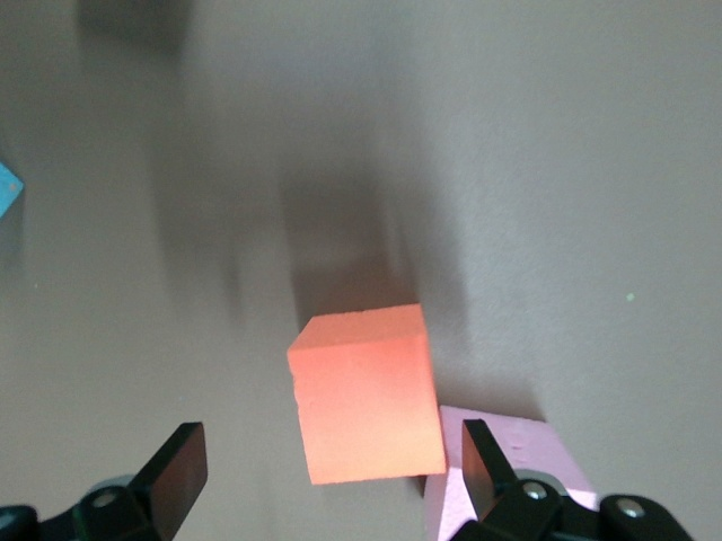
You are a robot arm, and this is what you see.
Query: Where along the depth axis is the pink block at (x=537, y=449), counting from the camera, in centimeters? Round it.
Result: About 20 centimeters.
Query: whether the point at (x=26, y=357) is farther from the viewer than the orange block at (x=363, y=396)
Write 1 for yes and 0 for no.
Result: 1
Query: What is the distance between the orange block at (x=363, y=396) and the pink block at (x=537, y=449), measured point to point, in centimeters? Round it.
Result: roughly 9 centimeters
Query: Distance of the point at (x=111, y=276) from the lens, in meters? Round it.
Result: Around 0.24 meters.
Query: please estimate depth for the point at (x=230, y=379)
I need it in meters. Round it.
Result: Somewhere near 0.25 meters.
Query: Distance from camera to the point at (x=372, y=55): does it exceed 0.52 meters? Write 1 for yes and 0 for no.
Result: 0
